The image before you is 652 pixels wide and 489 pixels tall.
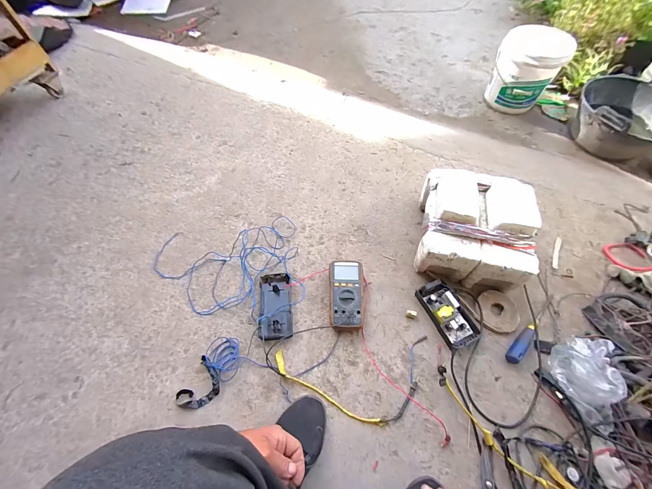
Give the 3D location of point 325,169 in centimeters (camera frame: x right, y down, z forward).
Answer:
(-0.3, -27.3, 100.4)

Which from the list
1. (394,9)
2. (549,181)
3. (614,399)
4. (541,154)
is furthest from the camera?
(394,9)

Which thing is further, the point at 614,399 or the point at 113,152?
the point at 113,152

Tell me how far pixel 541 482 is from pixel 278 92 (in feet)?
4.899

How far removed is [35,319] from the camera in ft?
2.298

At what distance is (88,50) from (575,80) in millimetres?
2306

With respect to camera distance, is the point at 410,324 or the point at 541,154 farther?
the point at 541,154

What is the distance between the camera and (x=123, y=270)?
2.558 ft

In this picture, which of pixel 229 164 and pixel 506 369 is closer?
pixel 506 369

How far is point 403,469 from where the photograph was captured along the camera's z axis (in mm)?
571

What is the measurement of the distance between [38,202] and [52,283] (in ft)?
1.162

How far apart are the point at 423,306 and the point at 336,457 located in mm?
403

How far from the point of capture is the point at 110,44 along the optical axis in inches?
57.49

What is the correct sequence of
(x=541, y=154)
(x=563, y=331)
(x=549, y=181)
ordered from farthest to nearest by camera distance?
(x=541, y=154)
(x=549, y=181)
(x=563, y=331)

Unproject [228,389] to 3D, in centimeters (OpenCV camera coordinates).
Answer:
(-22.2, 32.9, 62.9)

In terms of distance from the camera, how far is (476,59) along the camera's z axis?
141.8cm

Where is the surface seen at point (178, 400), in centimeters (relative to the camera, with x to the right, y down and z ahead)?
(-32.3, 34.2, 61.0)

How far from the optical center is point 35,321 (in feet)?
2.292

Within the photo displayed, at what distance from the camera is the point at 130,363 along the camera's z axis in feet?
2.144

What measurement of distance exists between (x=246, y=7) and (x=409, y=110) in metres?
1.299

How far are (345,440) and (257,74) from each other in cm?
148.8

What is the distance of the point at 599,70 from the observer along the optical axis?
1.165 metres

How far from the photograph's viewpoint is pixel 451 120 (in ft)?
4.067
